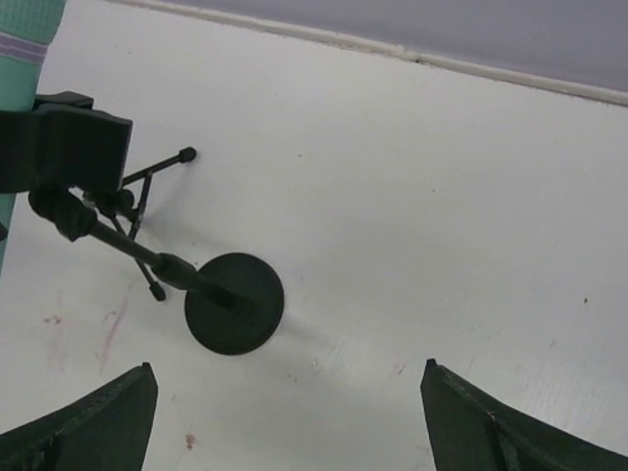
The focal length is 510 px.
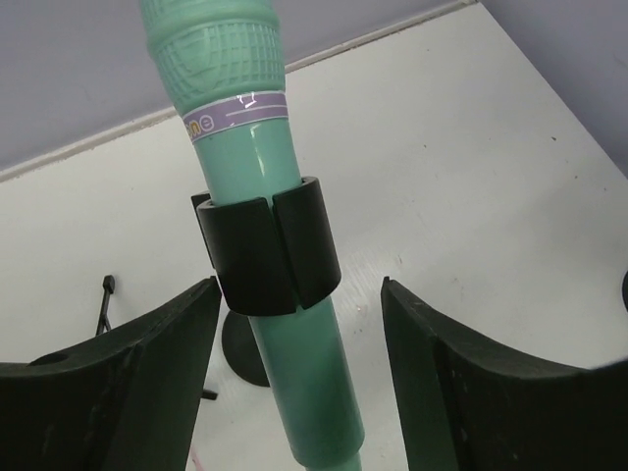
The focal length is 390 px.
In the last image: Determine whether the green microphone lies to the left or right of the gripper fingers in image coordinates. Left
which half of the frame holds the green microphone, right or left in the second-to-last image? Left
